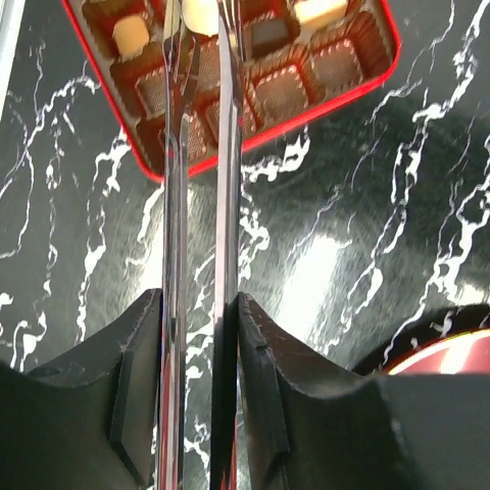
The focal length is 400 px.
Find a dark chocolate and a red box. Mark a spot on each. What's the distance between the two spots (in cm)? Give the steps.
Dark chocolate: at (268, 35), depth ≈ 27.9 cm
Red box: at (330, 65), depth ≈ 29.5 cm
Difference in the image plane ≈ 5.0 cm
Depth difference = 29.5 - 27.9 = 1.6 cm
Distance = √(difference in the image plane² + depth difference²) = √(5.0² + 1.6²) = 5.2 cm
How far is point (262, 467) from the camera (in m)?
0.078
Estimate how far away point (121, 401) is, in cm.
6.9
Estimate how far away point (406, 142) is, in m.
0.303
